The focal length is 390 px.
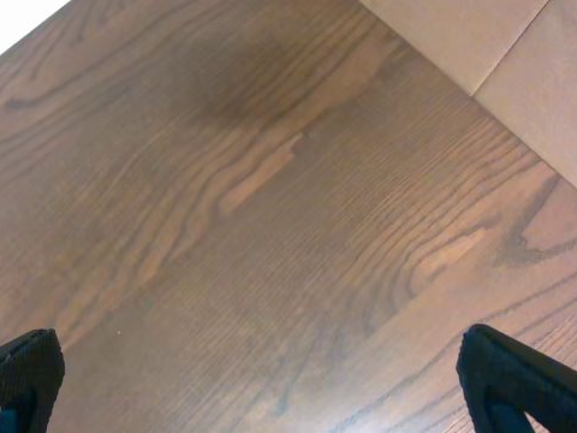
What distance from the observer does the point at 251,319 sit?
14.81 inches

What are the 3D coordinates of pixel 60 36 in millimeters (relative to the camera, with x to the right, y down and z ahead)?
(-282, -223, 455)

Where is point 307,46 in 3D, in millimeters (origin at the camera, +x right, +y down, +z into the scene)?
(20, -191, 439)

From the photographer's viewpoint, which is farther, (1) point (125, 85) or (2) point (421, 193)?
(1) point (125, 85)

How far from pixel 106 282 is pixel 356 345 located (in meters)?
0.257

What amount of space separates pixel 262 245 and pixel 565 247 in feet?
0.925

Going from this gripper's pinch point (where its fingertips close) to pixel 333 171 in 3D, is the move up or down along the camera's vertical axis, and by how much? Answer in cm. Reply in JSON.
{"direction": "up", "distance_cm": 8.1}

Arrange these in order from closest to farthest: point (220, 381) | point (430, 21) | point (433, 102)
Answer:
point (220, 381) < point (430, 21) < point (433, 102)

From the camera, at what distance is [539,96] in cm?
35.8

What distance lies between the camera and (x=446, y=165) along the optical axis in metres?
0.404

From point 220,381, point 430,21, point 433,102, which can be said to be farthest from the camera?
point 433,102

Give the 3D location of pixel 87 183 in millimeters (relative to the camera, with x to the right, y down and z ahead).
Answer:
(-223, -37, 412)

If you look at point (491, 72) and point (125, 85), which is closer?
point (491, 72)

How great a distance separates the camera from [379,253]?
1.269 feet

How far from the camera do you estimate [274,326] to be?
37.4 cm

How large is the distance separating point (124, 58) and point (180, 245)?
0.240 metres

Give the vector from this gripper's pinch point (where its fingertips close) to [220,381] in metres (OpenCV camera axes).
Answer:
(-0.056, 0.122, 0.270)

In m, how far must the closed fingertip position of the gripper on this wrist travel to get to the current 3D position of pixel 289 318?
0.288

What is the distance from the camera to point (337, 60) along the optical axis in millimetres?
434

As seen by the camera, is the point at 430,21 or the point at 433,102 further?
the point at 433,102

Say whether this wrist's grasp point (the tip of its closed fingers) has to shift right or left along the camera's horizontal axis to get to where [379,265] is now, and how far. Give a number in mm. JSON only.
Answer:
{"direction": "right", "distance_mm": 95}

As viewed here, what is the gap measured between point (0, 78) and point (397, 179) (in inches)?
19.03

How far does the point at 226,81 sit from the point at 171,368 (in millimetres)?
309

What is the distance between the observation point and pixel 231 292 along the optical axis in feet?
1.254

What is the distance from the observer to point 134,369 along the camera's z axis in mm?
369

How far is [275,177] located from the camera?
40.7 cm

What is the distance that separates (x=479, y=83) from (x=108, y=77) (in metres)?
0.402
